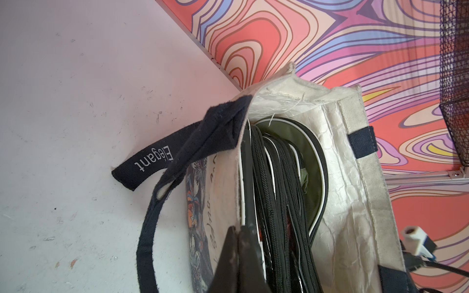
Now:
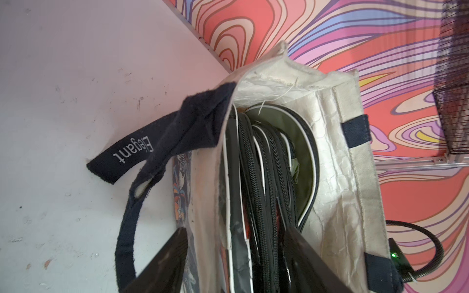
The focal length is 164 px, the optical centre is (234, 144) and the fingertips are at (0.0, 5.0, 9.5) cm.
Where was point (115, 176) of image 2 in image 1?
[136, 183]
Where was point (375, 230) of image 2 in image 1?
[388, 241]
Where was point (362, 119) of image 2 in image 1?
[367, 130]
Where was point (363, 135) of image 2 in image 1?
[370, 146]
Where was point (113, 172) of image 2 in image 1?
[134, 180]
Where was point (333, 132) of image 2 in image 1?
[340, 143]
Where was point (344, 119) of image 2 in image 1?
[350, 130]
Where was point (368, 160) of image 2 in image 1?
[377, 170]
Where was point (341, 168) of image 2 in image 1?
[350, 178]
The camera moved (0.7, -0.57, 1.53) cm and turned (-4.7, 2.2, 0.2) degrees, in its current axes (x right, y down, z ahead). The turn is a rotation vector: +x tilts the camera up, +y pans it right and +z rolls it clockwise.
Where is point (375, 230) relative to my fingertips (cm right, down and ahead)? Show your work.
Match in image 1: (388, 241)
Lens distortion: small
Without the rotation = (388, 241) rotated by (4.7, -2.2, -0.2) degrees = (371, 220)
Disparity in y = 220 - 230 = -10 px
Pixels from centre = 220 - 144 = 76 px
Depth = (focal length * move down - pixels from centre * move ahead) / disparity = (164 * (-0.57) - 76 * 1.53) / (-10) = (-93.48 - 116.28) / (-10) = -209.76 / (-10) = 21.0 cm
Right of the camera ≈ 18.1 cm
Down from the camera ≈ 10.3 cm
Offset = (right, down, depth) - fingertips = (18.1, 10.3, 21.0) - (0.0, 5.0, 9.5) = (18.1, 5.3, 11.5) cm
Between the fingers? no
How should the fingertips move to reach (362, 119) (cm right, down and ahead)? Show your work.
Match in image 1: (367, 130)
Lens distortion: small
Without the rotation = (367, 130) rotated by (4.7, -2.2, -0.2) degrees = (358, 116)
Disparity in x = 358 - 362 = -4 px, too small to triangulate
Depth by eye ≈ 20.4 cm
Right of the camera = (x - centre x) * depth / focal length = (362 - 234) * 20.4 / 164 = 15.9 cm
Down from the camera = (y - centre y) * depth / focal length = (119 - 144) * 20.4 / 164 = -3.1 cm
Offset = (right, down, depth) - fingertips = (15.9, -3.1, 20.4) - (0.0, 5.0, 9.5) = (15.9, -8.1, 10.9) cm
Between the fingers? no
